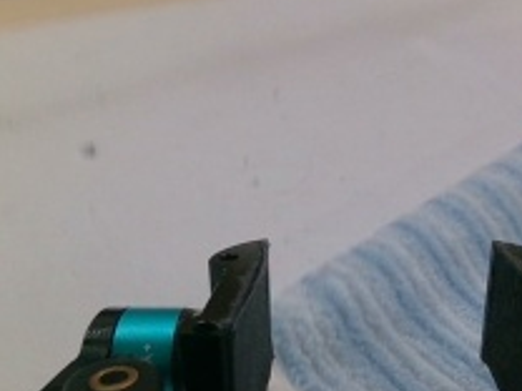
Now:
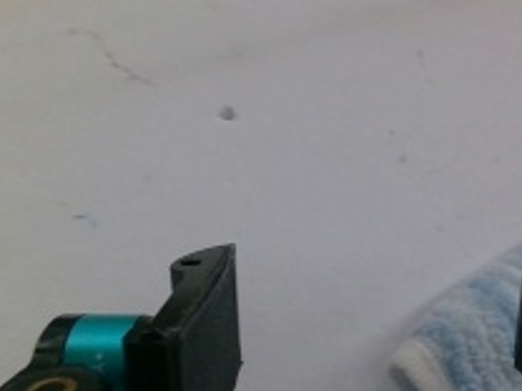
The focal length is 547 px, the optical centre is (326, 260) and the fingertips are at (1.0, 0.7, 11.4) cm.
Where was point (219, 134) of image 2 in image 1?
[79, 169]
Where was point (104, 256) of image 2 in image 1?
out of view
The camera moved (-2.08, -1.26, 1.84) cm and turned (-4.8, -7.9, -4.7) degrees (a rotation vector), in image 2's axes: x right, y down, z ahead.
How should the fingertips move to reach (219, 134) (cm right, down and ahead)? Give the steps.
Same point in image 1: (79, 169)
Lens distortion: small
With the camera's turn undone = (79, 169) rotated by (4.8, 7.9, 4.7) degrees = (171, 110)
Shift in x = 171 - 219 = -48 px
Pixels from centre = 171 - 326 = -155 px
Depth = (focal length * move right - pixels from centre * move ahead) / shift = (547 * (-2.08) - (-155) * 1.84) / (-48) = (-1137.76 - (-285.2)) / (-48) = -852.56 / (-48) = 17.8 cm
Right of the camera = (x - centre x) * depth / focal length = (219 - 326) * 17.8 / 547 = -3.5 cm
Down from the camera = (y - centre y) * depth / focal length = (134 - 260) * 17.8 / 547 = -4.1 cm
Offset = (right, down, depth) - fingertips = (-3.5, -4.1, 17.8) - (1.0, 0.7, 11.4) = (-4.5, -4.8, 6.4) cm
Between the fingers? no
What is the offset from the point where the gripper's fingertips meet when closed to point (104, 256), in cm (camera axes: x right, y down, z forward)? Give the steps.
Same point in image 1: out of view, so can't triangulate
Estimated depth ~ 14.1 cm
Right of the camera = (x - centre x) * depth / focal length = (104 - 326) * 14.1 / 547 = -5.7 cm
Down from the camera = (y - centre y) * depth / focal length = (256 - 260) * 14.1 / 547 = -0.1 cm
Offset = (right, down, depth) - fingertips = (-5.7, -0.1, 14.1) - (1.0, 0.7, 11.4) = (-6.7, -0.8, 2.7) cm
Between the fingers? no
